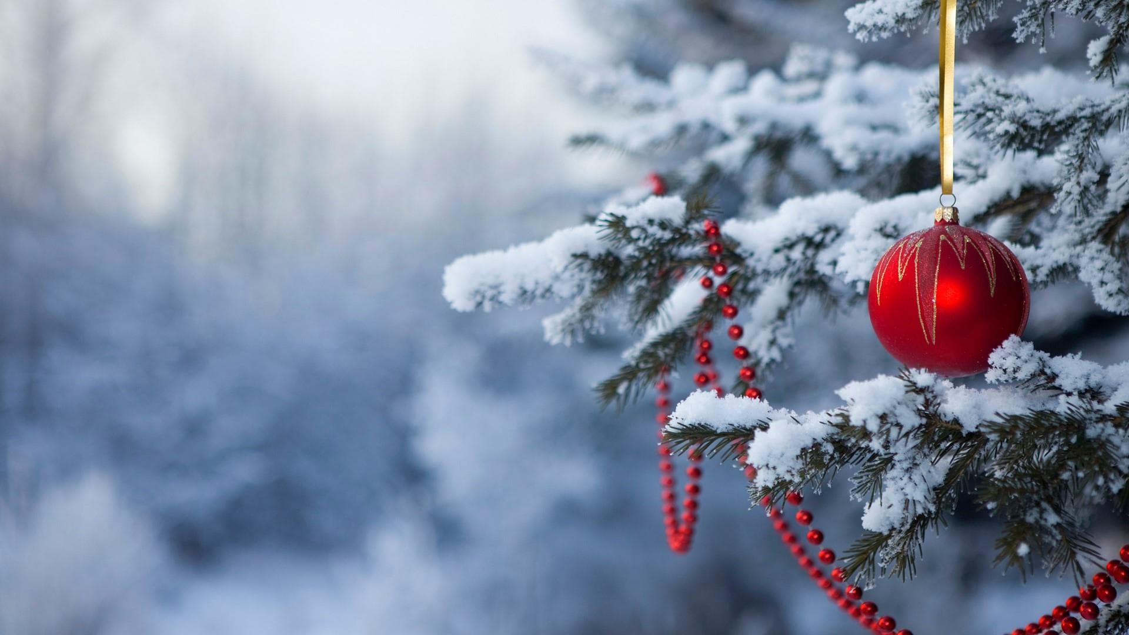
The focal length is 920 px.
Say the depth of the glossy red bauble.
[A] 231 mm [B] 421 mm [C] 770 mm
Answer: B
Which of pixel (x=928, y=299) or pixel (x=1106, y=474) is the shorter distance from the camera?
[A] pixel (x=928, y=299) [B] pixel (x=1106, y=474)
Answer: B
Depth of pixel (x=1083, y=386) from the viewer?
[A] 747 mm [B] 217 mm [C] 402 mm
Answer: C
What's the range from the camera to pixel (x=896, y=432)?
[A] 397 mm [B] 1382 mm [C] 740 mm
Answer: A
